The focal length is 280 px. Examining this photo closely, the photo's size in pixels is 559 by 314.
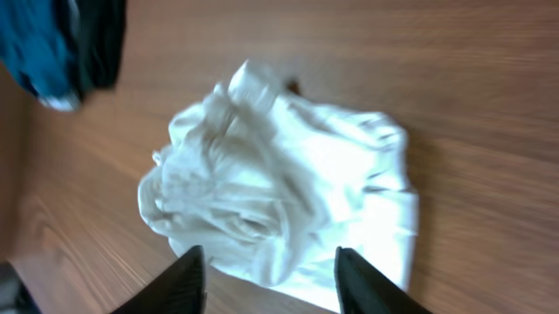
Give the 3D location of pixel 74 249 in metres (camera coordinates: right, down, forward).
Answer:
(-0.397, 0.183, 0.551)

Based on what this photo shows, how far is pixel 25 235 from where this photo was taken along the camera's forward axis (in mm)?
716

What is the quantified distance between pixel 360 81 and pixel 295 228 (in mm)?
137

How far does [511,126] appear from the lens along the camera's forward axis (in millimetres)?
186

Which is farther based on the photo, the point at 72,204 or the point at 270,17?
the point at 72,204

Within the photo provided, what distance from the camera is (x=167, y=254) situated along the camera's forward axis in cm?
38.5

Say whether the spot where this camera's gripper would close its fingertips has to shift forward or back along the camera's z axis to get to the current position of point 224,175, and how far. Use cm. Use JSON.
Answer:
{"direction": "forward", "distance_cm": 13.4}

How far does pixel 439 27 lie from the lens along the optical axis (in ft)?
0.696

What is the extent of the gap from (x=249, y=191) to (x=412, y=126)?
0.454 ft

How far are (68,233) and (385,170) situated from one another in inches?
25.05

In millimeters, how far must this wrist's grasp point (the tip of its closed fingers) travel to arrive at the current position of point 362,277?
33

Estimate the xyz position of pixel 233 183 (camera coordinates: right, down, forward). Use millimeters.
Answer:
(-35, 22, 230)

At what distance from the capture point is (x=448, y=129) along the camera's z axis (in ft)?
0.677

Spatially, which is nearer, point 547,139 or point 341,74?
point 547,139

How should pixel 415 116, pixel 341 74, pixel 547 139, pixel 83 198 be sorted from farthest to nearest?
pixel 83 198
pixel 341 74
pixel 415 116
pixel 547 139

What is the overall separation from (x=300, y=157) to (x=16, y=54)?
573 millimetres

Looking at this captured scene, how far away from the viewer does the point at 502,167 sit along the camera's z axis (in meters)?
0.188

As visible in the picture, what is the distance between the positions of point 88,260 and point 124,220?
0.490 feet

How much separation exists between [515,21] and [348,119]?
126 millimetres

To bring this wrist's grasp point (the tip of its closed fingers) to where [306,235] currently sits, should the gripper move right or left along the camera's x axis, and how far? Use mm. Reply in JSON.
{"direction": "right", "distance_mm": 24}

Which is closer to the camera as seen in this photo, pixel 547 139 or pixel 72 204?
pixel 547 139

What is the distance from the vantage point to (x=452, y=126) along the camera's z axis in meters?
0.205

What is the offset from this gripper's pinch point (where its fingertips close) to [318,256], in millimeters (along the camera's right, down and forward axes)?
(35, 51, 145)

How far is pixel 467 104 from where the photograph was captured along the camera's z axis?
20.0cm

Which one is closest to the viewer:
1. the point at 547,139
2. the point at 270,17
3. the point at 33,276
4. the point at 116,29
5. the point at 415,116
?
the point at 547,139

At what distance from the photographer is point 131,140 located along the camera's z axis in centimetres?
45.0

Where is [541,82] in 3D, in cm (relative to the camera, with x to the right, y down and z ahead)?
(16.8, -4.7, 17.9)
